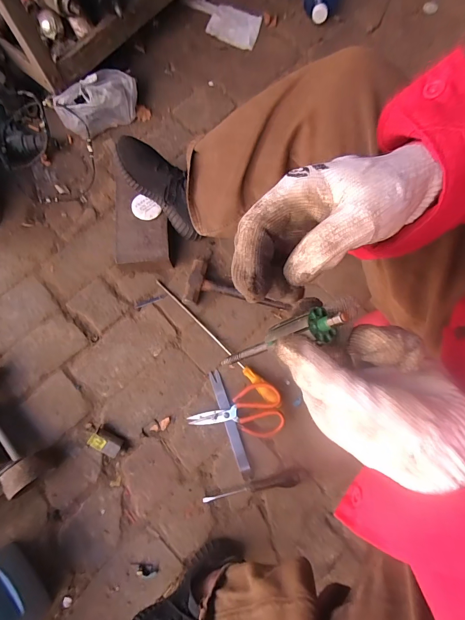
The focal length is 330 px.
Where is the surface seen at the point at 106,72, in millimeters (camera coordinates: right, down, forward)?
(-294, -554, 767)

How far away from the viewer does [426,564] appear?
185 mm

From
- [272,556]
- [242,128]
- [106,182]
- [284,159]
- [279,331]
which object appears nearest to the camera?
[279,331]

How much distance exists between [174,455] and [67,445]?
8.71 inches

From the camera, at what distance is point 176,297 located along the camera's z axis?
757 mm

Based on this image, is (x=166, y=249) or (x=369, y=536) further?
(x=166, y=249)

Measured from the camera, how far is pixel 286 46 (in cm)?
96.2

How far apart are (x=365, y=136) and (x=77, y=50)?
0.687 m

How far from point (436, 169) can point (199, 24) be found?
3.362 feet

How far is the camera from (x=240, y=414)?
2.248 feet

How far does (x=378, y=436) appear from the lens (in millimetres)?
179

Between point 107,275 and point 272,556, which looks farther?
point 107,275

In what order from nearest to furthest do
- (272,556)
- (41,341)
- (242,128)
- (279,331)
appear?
(279,331) < (242,128) < (272,556) < (41,341)

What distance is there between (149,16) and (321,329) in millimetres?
971

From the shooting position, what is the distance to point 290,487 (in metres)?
0.669

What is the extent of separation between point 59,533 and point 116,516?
115 mm

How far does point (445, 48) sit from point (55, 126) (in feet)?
3.819

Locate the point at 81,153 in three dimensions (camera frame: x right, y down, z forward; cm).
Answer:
(-37.9, -39.1, 82.3)

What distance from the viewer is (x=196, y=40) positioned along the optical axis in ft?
3.034

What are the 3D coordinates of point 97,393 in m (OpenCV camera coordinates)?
(-0.289, 0.179, 0.705)

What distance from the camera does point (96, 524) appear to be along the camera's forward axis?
65.6 cm

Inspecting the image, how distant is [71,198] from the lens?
2.623ft
